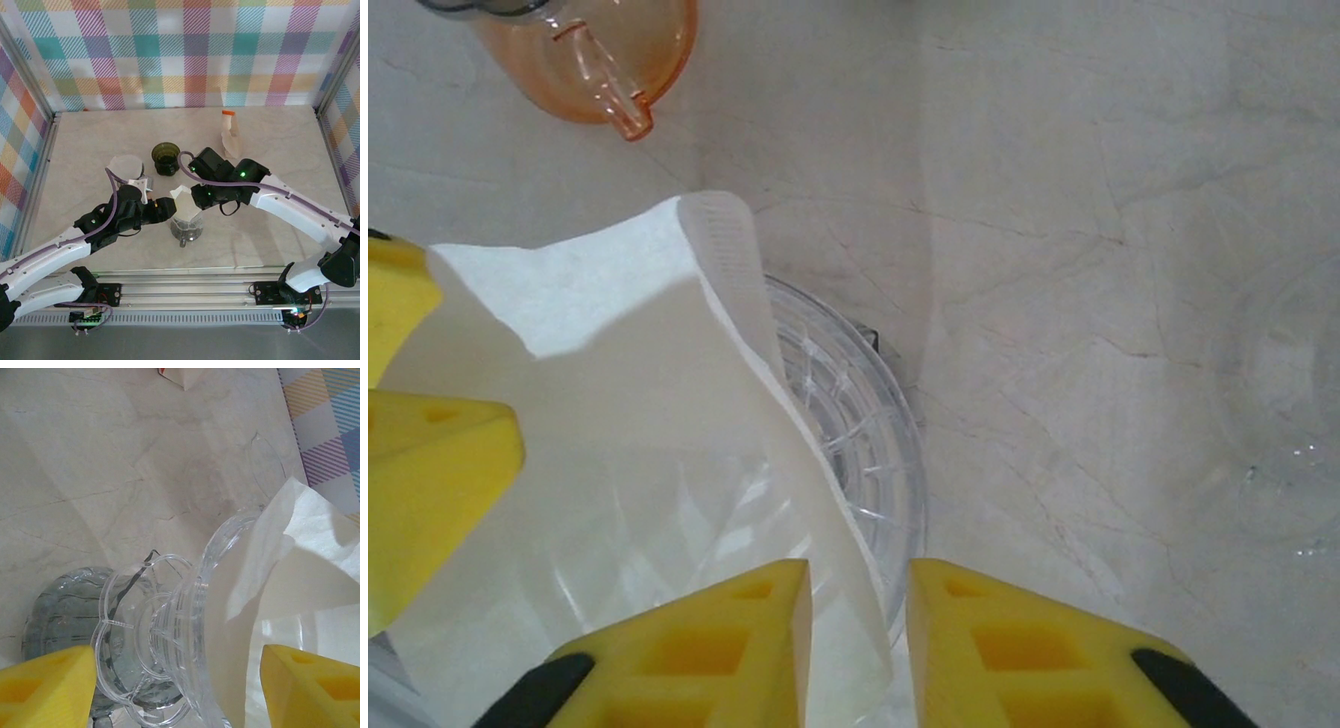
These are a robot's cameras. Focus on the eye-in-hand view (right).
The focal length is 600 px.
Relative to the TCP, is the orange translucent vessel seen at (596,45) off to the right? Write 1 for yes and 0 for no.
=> 0
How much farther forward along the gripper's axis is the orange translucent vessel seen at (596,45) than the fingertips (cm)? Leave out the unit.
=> 20.6
